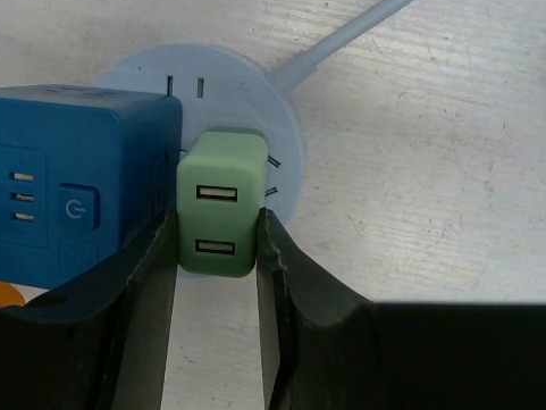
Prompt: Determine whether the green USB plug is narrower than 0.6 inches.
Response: no

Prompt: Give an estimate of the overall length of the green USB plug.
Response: about 2.0 inches

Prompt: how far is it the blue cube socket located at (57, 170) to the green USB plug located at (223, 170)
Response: about 1.9 inches

